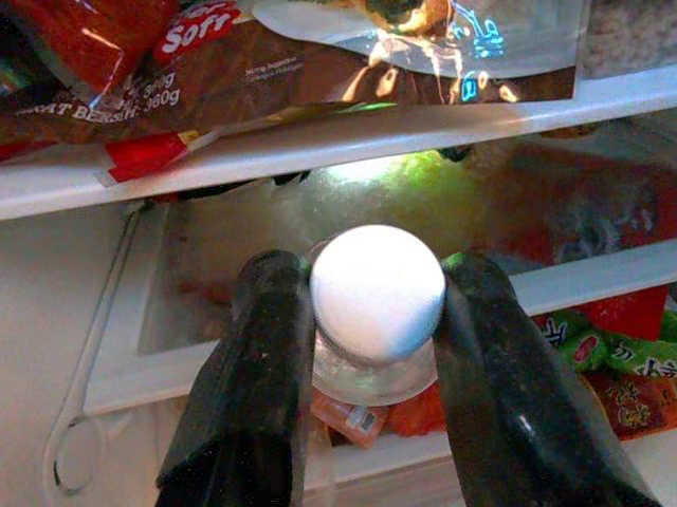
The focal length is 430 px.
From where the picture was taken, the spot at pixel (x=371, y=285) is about 8.7 centimetres away.
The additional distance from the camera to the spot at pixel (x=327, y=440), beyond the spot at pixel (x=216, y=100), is 28.0 centimetres.
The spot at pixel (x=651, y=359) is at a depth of 38.7 centimetres.
